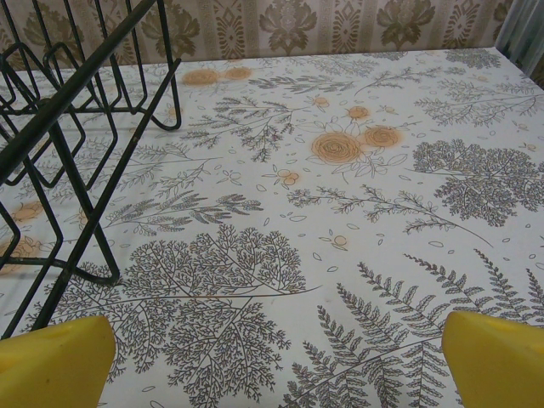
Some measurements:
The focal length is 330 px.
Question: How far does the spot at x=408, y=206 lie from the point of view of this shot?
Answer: 0.227 m

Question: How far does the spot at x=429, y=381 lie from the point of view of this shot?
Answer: 0.154 m

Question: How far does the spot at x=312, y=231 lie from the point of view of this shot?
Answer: 0.215 m

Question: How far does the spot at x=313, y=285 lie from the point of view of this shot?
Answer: 0.190 m

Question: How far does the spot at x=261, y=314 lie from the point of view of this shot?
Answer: 0.179 m

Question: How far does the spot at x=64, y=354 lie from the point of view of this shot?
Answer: 0.074 m

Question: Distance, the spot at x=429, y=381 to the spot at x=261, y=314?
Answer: 0.087 m

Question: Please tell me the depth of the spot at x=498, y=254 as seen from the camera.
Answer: 0.199 m

